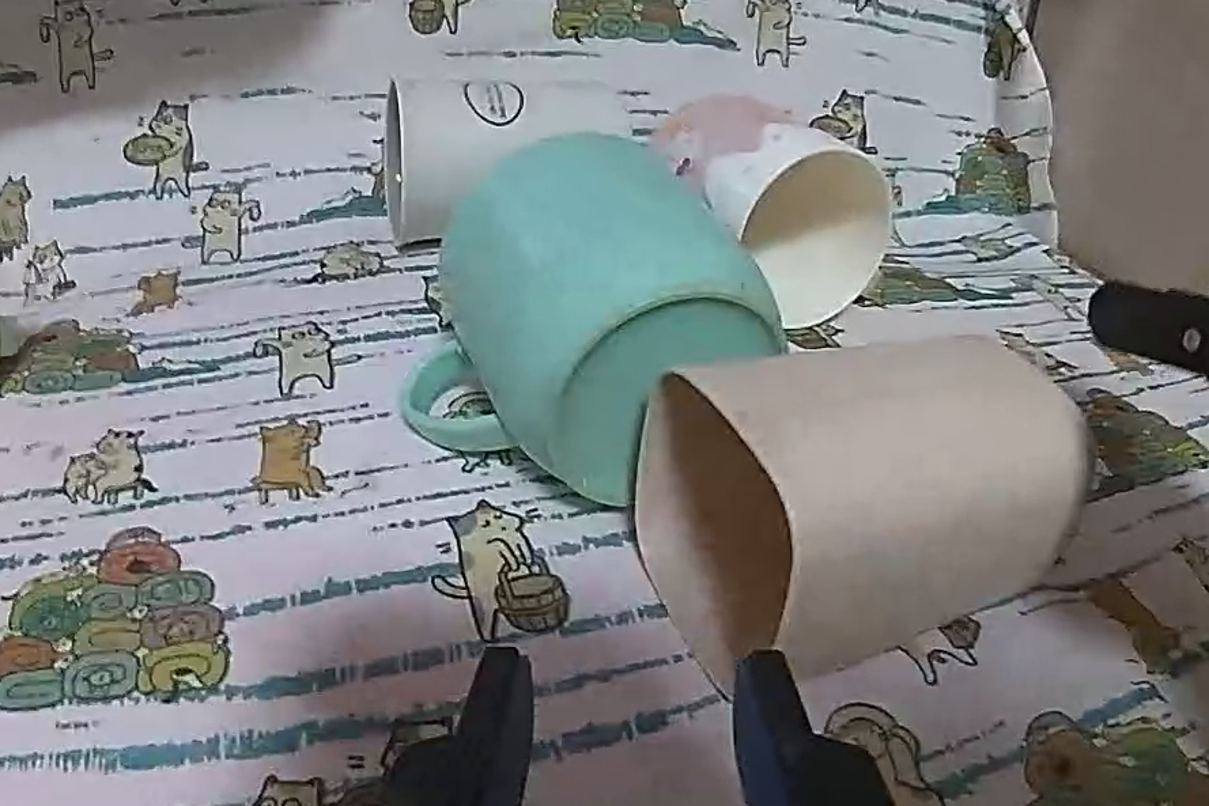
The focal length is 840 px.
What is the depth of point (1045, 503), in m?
0.191
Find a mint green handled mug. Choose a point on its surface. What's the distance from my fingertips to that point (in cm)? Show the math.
Where the fingertips would meet: pixel (621, 675), depth ≈ 13.1 cm
Mint green handled mug: pixel (593, 275), depth ≈ 20.5 cm
Ahead = object depth - fingertip depth = 20.5 - 13.1 = 7.4 cm
Right of the fingertips ≈ -0.7 cm
Down from the fingertips ≈ -8.0 cm
Total distance = √(ahead² + right² + down²) = √(7.4² + (-0.7)² + (-8.0)²) = 10.9 cm
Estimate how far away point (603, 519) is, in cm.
24.5
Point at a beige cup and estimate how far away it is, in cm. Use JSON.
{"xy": [842, 502], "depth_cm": 16.2}
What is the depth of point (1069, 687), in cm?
20.7
